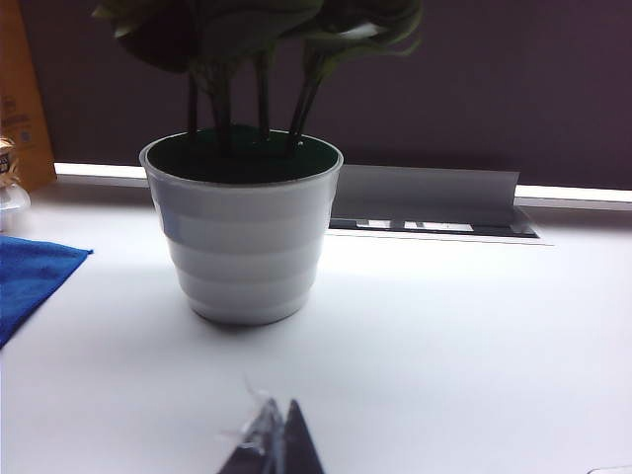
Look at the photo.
<question>If you stretched a string from the surface at (556,212) straight to the surface at (189,411), how long would it be, in inches? No need to be exact.</question>
<answer>22 inches</answer>
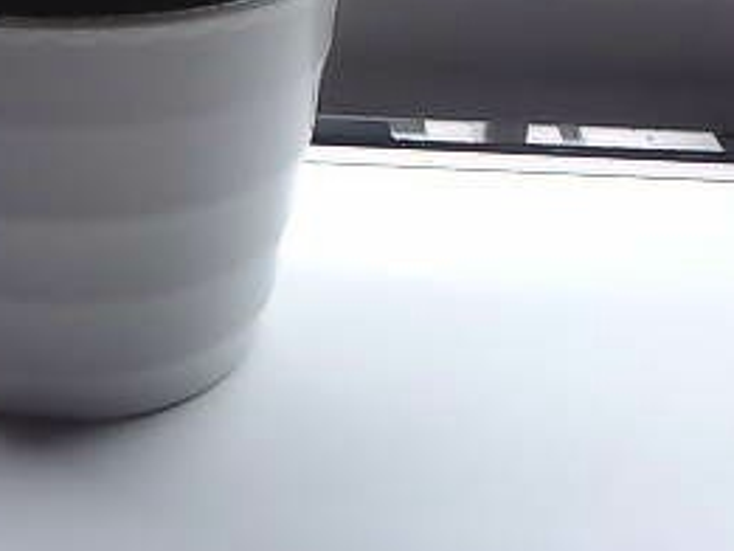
<question>If you stretched a string from the surface at (35,496) straight to the surface at (597,122), how long would it be, in inches? No need to be exact.</question>
<answer>13 inches</answer>
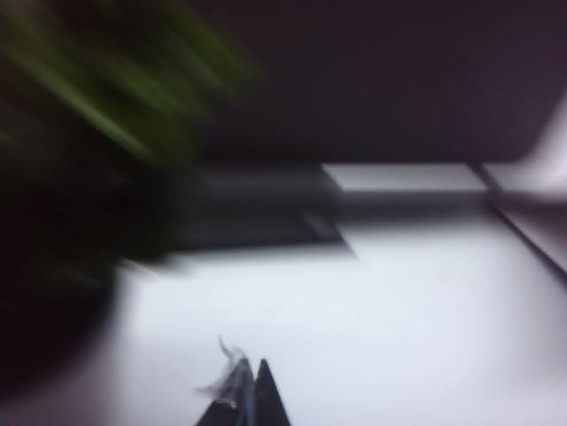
<question>If you stretched a string from the surface at (447,321) straight to the surface at (308,287), how long would it be, in inches? No need to be exact.</question>
<answer>6 inches</answer>
